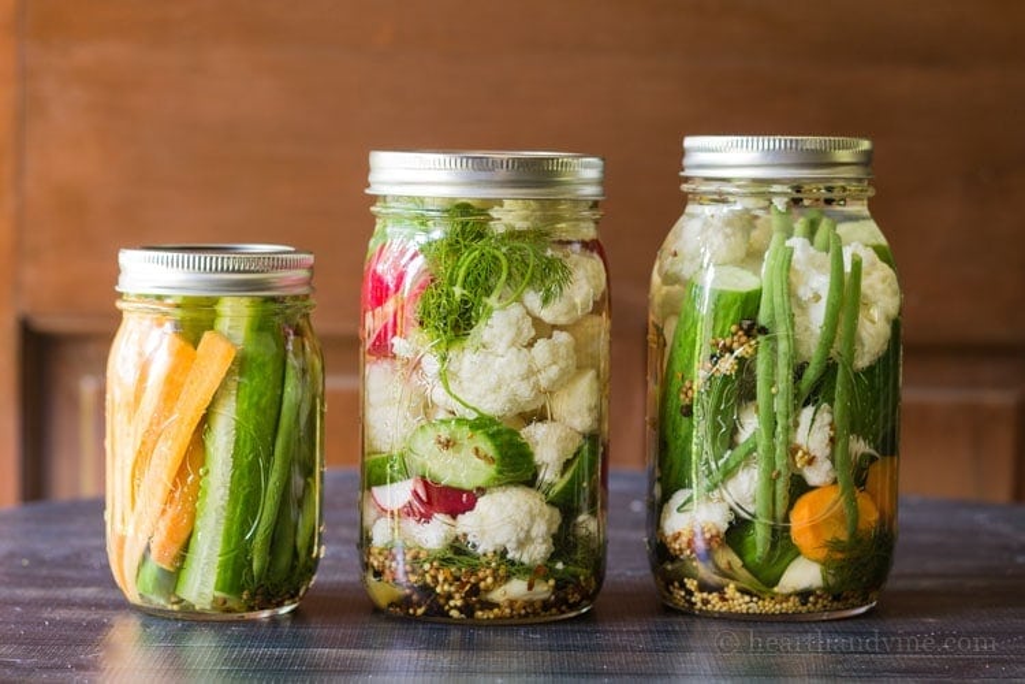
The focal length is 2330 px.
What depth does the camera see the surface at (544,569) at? 88.7cm
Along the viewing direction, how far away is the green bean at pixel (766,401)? 88.1cm
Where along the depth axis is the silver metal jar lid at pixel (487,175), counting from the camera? 87.3cm
